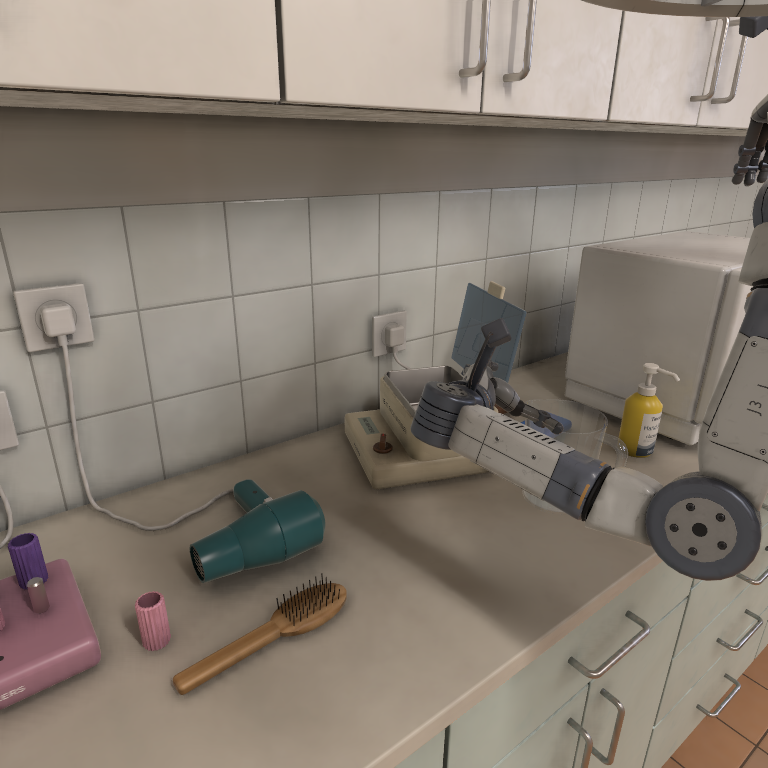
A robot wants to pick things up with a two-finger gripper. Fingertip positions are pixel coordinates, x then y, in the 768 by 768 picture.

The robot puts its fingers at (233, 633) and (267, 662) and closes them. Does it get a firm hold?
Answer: Yes

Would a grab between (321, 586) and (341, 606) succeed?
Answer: No

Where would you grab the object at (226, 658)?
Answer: [[257, 621], [281, 649]]

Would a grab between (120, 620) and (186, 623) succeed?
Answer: Yes

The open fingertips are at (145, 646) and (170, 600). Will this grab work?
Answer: Yes

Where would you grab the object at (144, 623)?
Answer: [[128, 630], [177, 614]]

